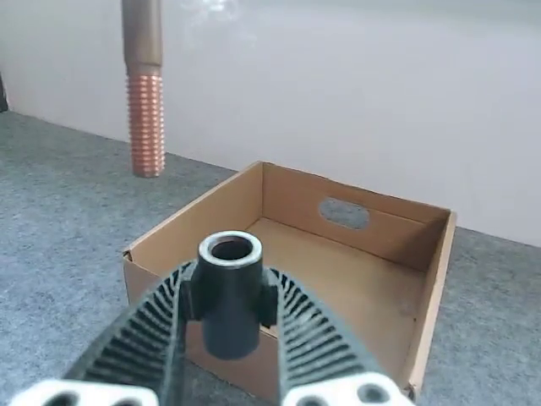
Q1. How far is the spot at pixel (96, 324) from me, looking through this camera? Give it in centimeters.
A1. 27.4

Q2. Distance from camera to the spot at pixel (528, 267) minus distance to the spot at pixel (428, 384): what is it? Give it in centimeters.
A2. 12.3

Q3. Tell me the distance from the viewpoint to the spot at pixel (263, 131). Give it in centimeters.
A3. 47.8

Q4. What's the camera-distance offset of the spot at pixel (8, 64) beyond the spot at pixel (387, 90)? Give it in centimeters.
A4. 20.1

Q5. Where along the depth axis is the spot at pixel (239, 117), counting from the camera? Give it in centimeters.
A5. 48.2

